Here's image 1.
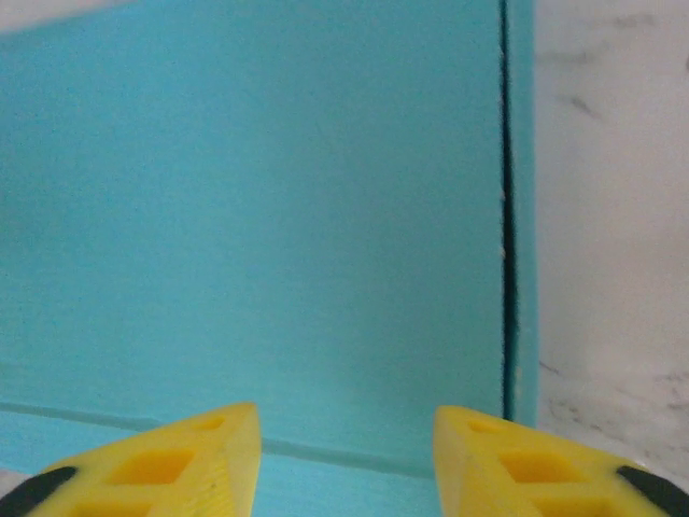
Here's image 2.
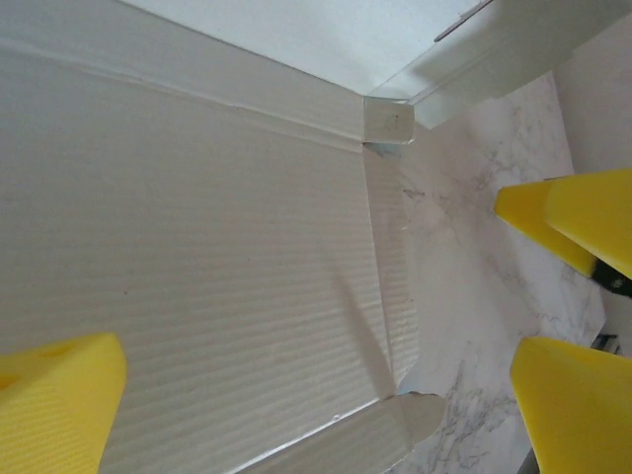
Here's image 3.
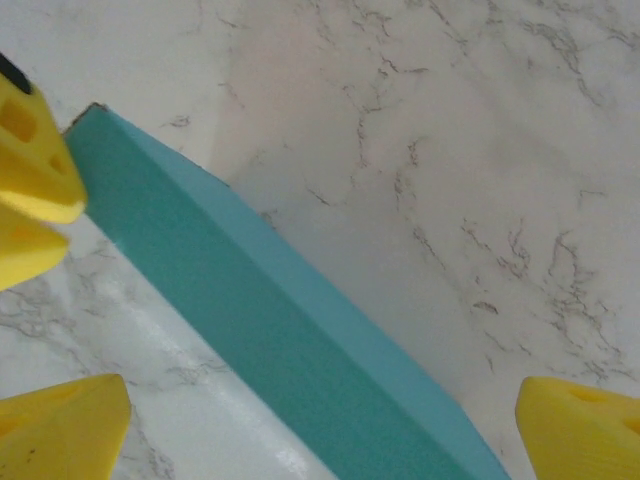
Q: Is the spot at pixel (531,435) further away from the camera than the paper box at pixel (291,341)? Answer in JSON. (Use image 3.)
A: {"value": false}
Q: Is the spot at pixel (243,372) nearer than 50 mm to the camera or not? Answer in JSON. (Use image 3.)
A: {"value": false}
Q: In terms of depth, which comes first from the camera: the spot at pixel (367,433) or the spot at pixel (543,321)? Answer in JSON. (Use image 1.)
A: {"value": "spot at pixel (543,321)"}
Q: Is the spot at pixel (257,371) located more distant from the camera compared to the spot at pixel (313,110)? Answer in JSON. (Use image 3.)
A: {"value": false}
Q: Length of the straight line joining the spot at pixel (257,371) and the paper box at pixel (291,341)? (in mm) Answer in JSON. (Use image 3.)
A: {"value_mm": 14}
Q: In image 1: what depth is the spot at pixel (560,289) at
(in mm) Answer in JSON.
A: {"value_mm": 116}
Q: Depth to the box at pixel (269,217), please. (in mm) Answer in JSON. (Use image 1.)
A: {"value_mm": 141}
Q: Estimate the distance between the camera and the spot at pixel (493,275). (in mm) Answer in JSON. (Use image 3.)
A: {"value_mm": 233}
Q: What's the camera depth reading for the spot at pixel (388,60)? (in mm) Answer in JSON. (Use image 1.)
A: {"value_mm": 122}
